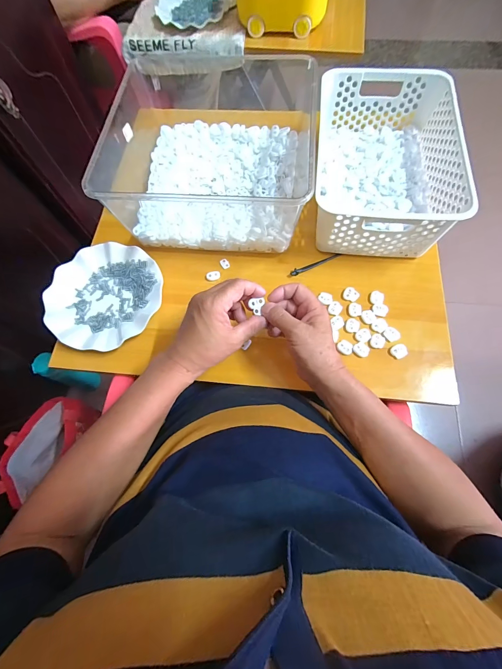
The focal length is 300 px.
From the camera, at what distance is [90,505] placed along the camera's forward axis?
11.90 inches

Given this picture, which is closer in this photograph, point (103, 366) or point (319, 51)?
point (103, 366)

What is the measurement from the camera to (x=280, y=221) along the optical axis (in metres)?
0.475

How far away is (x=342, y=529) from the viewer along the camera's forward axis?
0.222 metres

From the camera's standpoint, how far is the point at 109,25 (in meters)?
0.796

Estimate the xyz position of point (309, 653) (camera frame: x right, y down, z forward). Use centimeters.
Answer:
(2.9, 16.0, 14.9)

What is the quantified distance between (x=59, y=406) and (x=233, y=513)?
27.01 inches

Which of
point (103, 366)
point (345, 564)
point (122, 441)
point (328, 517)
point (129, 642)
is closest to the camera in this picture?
point (129, 642)

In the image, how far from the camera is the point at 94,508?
30.7 centimetres

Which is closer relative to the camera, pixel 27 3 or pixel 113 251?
pixel 113 251

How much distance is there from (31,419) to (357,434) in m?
0.743

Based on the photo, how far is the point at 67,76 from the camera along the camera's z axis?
30.49 inches

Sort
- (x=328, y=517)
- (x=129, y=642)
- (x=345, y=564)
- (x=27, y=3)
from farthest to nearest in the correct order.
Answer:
(x=27, y=3)
(x=328, y=517)
(x=345, y=564)
(x=129, y=642)

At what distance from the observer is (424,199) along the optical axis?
48.0 centimetres

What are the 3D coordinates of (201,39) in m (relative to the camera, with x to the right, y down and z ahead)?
(-0.121, -0.729, 0.734)

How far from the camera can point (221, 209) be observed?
0.524 metres

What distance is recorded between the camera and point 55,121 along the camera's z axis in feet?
2.429

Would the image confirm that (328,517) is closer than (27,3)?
Yes

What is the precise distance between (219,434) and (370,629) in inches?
7.70

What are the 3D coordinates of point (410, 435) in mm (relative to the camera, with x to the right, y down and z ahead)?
(182, 115, 338)

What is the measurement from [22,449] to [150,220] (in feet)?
2.031

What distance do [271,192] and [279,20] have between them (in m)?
0.521

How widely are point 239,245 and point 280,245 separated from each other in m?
0.067
